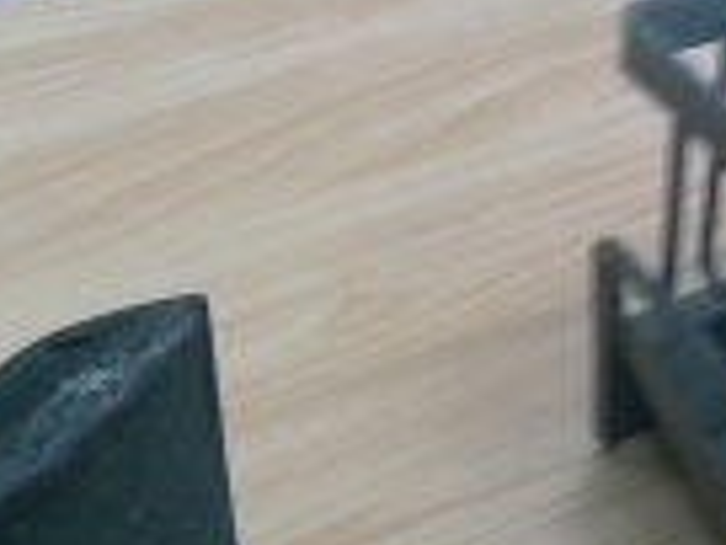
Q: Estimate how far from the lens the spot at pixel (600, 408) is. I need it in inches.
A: 9.1 inches
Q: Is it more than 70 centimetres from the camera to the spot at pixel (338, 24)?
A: no
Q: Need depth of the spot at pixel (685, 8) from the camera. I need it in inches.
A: 6.9 inches
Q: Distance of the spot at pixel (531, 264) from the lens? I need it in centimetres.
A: 28.8 centimetres
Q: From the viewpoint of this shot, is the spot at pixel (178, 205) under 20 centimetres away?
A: no
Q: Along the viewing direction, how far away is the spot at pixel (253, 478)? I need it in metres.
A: 0.249 metres
